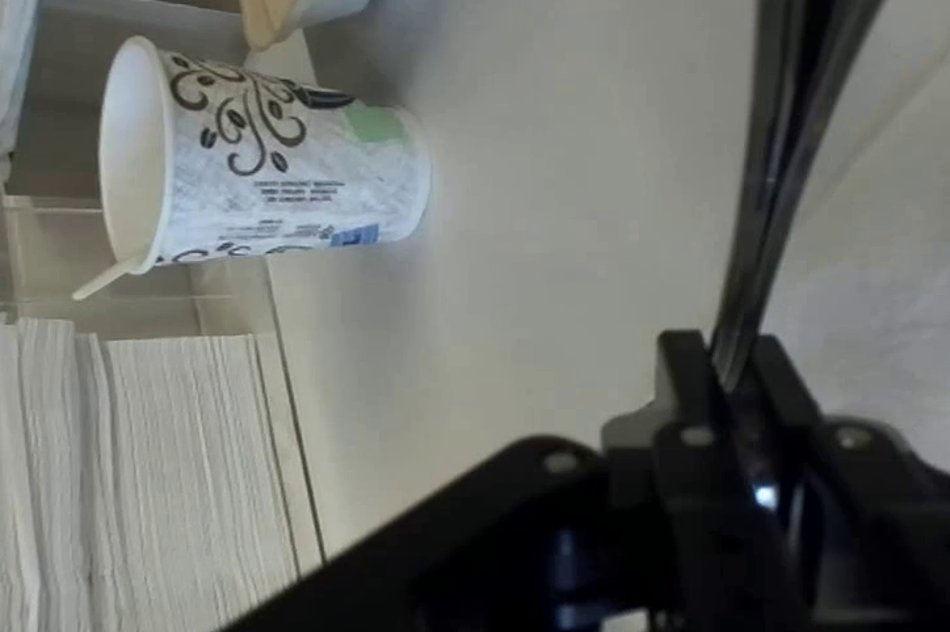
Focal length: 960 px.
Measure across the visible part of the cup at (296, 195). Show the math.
True size: about 13.3 cm
Edges: (98, 166), (421, 214)
Size in pixels = sqrt((421 - 98)^2 + (214 - 166)^2) = 327 px
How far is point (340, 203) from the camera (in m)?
0.386
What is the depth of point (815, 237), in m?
0.256
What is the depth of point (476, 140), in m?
0.380
